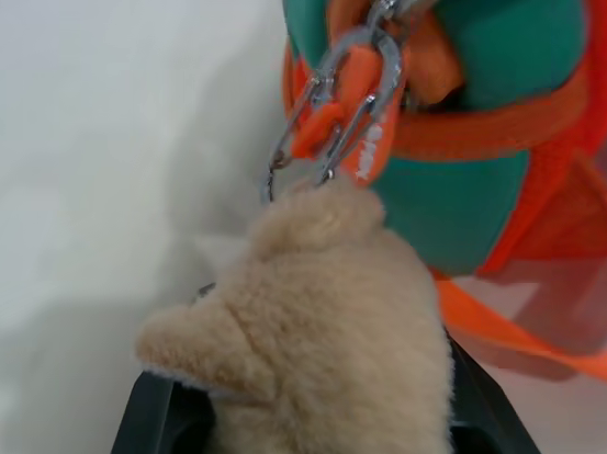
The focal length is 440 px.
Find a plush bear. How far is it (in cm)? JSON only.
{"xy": [325, 362], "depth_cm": 5.8}
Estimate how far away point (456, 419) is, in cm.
6.1
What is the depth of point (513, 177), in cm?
10.3
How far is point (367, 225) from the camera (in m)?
0.07
